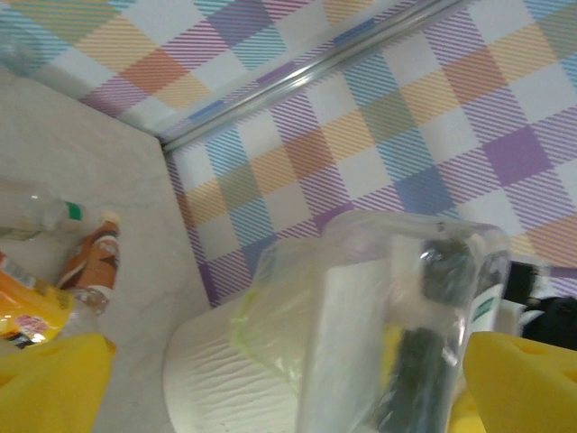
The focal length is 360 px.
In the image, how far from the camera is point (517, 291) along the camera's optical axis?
204mm

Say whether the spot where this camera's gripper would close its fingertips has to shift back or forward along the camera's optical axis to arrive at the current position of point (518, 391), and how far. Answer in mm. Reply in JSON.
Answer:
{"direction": "back", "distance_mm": 19}

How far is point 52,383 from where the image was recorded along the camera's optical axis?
0.235 feet

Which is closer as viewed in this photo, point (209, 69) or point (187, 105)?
point (209, 69)

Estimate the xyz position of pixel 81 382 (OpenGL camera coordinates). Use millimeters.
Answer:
(-47, -38, -81)

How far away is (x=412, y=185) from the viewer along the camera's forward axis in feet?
2.286

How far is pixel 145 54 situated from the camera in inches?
22.21

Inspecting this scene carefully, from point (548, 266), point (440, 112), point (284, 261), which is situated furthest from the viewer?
point (440, 112)

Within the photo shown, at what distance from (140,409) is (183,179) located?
1.709 ft

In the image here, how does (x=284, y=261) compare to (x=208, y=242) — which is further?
(x=208, y=242)

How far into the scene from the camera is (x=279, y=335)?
0.416 meters

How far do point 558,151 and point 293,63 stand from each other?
20.71 inches

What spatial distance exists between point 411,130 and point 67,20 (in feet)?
1.965

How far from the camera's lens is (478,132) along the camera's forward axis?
2.196 feet

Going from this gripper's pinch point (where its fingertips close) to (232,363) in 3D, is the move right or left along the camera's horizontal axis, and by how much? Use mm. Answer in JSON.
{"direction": "left", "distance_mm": 65}

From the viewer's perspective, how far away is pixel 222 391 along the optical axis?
1.439 feet

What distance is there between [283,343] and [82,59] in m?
0.502

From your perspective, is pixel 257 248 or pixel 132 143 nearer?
pixel 132 143

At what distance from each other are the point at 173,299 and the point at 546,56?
31.79 inches

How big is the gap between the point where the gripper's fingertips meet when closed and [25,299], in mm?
325

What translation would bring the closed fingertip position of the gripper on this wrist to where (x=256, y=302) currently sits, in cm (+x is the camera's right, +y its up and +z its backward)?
(-3.6, -7.6, -37.0)

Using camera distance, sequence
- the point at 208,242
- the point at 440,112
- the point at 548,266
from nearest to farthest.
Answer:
the point at 548,266
the point at 440,112
the point at 208,242

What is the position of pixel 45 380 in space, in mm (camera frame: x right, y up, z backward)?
(-47, -32, -70)

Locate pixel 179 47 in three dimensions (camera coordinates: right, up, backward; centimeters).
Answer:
(-17.0, 28.0, -57.9)

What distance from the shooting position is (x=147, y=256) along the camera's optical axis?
59.5 cm

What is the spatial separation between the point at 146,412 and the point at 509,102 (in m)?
0.793

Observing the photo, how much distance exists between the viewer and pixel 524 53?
65.7 cm
